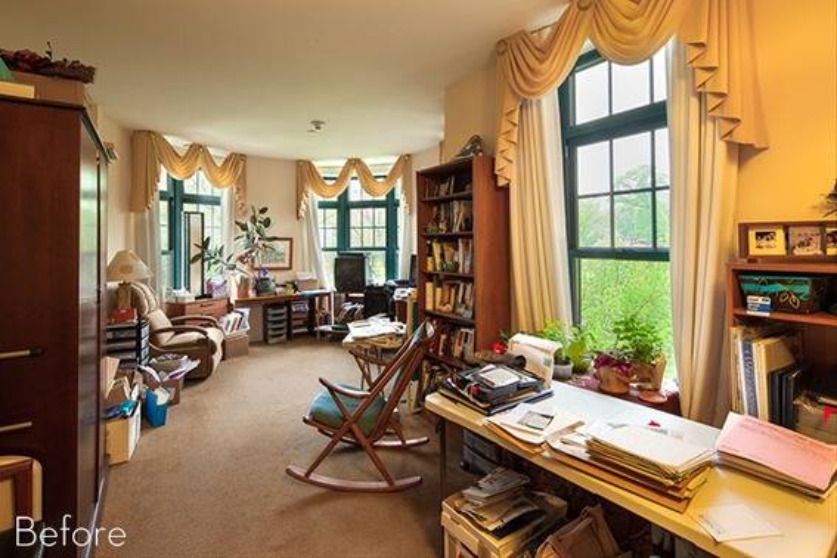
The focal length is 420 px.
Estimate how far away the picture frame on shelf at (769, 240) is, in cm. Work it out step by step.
Edge pixels: (747, 240), (786, 240)
Real size ≈ 14.0 cm
Apparent size = 786 - 747 = 39 px
Distance = focal length × real size / apparent size = 420 × 14.0 / 39 = 150.8 cm
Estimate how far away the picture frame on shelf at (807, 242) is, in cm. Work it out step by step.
Edge pixels: (787, 239), (822, 239)
Real size ≈ 12.2 cm
Apparent size = 822 - 787 = 35 px
Distance = focal length × real size / apparent size = 420 × 12.2 / 35 = 146.4 cm
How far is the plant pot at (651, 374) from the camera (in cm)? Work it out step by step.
Edge pixels: (659, 354), (658, 390)
Real size ≈ 17.5 cm
Apparent size = √((659 - 658)² + (390 - 354)²) = 36 px
Distance = focal length × real size / apparent size = 420 × 17.5 / 36 = 204.2 cm
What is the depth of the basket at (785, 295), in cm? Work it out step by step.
Edge pixels: (739, 291), (827, 295)
Real size ≈ 29.7 cm
Apparent size = √((827 - 739)² + (295 - 291)²) = 88 px
Distance = focal length × real size / apparent size = 420 × 29.7 / 88 = 141.8 cm
